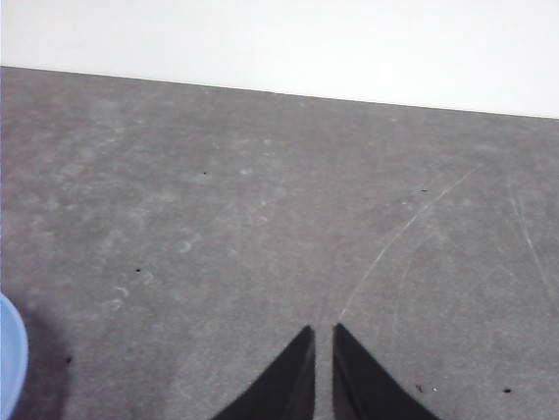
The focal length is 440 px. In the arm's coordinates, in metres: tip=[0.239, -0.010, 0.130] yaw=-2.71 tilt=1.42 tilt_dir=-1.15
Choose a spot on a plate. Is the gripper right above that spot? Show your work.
Plate: at (8, 364)
Where the gripper would land: below the image
Offset right in the image: about -0.155 m
Offset up in the image: about 0.070 m
Image right, in the arm's axes = (cos(yaw), sin(yaw)) = (cos(-2.71), sin(-2.71)) = (-0.908, -0.418)
Image up, in the arm's axes = (-sin(yaw), cos(yaw)) = (0.418, -0.908)
Move = offset right * image right + offset up * image up = -0.155 * (-0.908, -0.418) + 0.070 * (0.418, -0.908) = (0.170, 0.001) m
Target = tip + move = (0.239, -0.010) + (0.170, 0.001) = (0.409, -0.009) m
Length of the move = sqrt(0.170^2 + 0.001^2) = 0.170 m
Lined up (within 0.02 m)? 0.170 >= 0.02, so no
